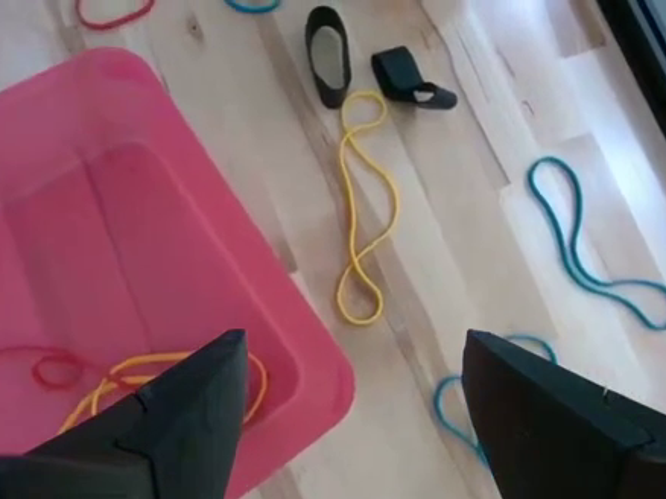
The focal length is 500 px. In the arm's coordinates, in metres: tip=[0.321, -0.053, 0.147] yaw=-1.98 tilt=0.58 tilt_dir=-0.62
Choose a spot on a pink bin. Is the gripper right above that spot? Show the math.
Pink bin: pixel (44, 225)
Where the gripper would land: (298, 369)
Error right in the picture ≈ -0.133 m
Error up in the picture ≈ 0.072 m
Picture right, in the arm's axes = (cos(yaw), sin(yaw)) = (cos(-1.98), sin(-1.98)) = (-0.398, -0.917)
Picture up, in the arm's axes = (-sin(yaw), cos(yaw)) = (0.917, -0.398)
Move = error right × picture right + error up × picture up = -0.133 × (-0.398, -0.917) + 0.072 × (0.917, -0.398) = (0.119, 0.093) m
New position = tip + move = (0.321, -0.053) + (0.119, 0.093) = (0.440, 0.040) m
Length of the move = √(0.119² + 0.093²) = 0.151 m
Lined up (within 0.02 m)? 0.151 ≥ 0.02, so no
